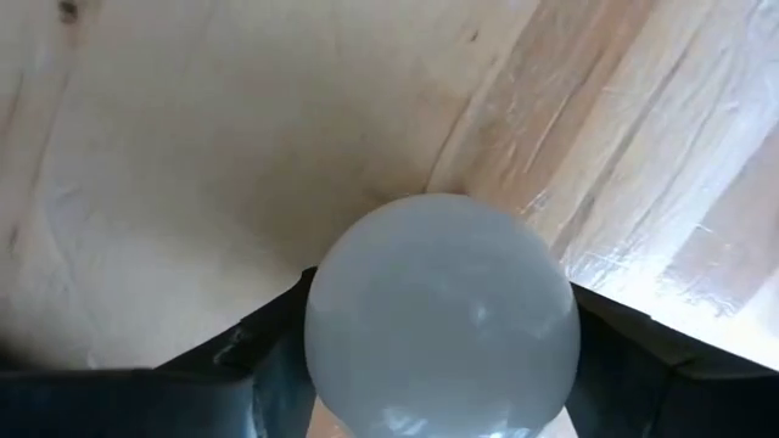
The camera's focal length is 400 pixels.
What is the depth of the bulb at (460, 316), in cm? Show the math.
True span ≈ 5.3 cm
Endpoints: (307, 316), (577, 316)
Span in pixels = 577 - 307 = 270 px
Distance from the camera = focal length × true span / span in pixels = 400 × 5.3 / 270 = 7.9 cm
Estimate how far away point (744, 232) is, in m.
0.140
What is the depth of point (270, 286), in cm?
11.9
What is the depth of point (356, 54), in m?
0.100
